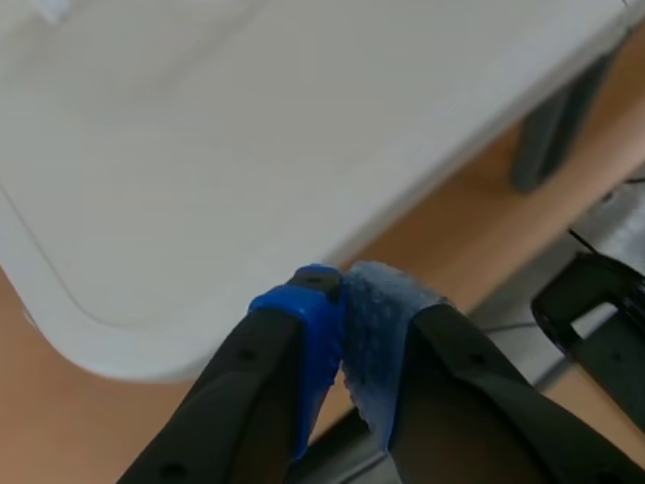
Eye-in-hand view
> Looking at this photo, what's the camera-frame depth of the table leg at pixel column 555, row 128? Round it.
37cm
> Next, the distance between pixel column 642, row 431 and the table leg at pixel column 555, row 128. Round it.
20cm
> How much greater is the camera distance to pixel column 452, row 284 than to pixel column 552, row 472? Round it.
39cm
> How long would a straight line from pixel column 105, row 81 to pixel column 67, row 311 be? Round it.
11cm
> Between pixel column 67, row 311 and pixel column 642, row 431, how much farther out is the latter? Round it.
13cm
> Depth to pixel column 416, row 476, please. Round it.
10cm
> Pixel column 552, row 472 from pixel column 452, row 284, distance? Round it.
39cm
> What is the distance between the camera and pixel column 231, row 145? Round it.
27cm
